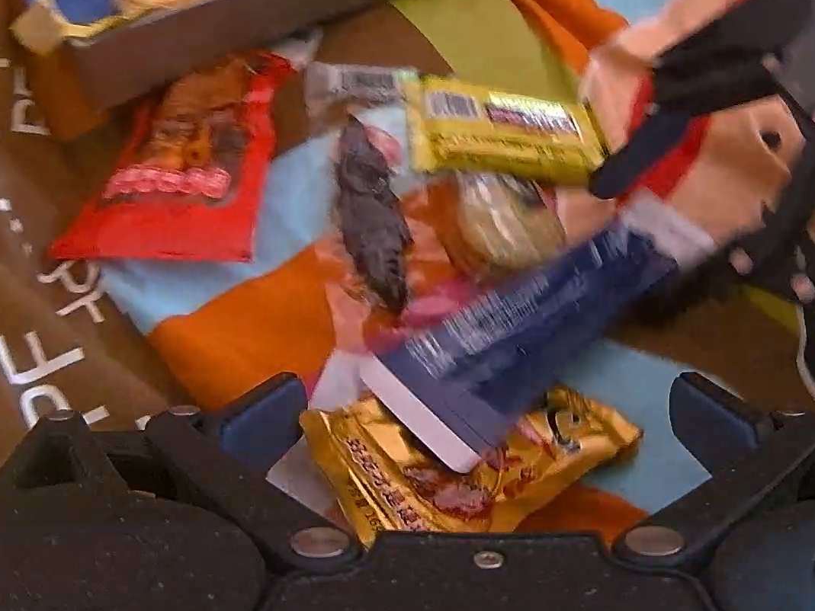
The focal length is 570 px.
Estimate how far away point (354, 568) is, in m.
0.054
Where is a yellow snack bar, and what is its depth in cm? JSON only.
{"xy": [463, 126], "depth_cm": 25.8}
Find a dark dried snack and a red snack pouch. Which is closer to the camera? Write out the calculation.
Dark dried snack: at (377, 236), depth ~ 21.0 cm
Red snack pouch: at (183, 195), depth ~ 17.7 cm
Comparison: 17.7 < 21.0
Closer to the camera: red snack pouch
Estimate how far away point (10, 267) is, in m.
0.134
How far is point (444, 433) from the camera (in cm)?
14.6
